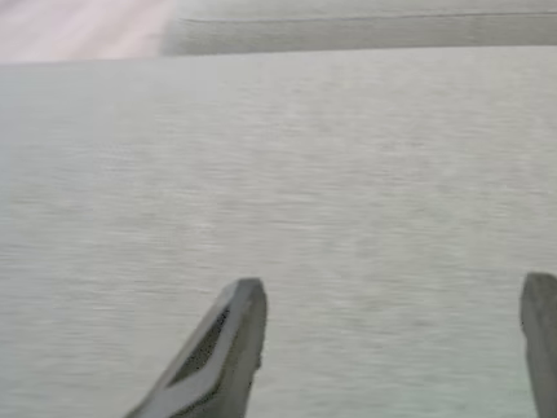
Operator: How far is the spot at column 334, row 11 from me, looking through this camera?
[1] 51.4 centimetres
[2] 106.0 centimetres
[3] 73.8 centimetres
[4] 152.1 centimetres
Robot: 1
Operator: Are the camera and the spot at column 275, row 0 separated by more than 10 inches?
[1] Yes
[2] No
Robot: 1
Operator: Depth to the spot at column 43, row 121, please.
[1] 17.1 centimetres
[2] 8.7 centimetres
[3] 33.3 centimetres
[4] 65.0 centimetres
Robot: 3
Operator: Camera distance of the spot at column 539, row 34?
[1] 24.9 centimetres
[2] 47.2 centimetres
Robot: 2
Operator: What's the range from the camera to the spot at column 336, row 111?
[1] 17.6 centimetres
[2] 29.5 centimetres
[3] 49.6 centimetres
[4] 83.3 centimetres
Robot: 2
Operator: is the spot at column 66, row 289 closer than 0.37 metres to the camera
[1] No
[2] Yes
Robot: 2
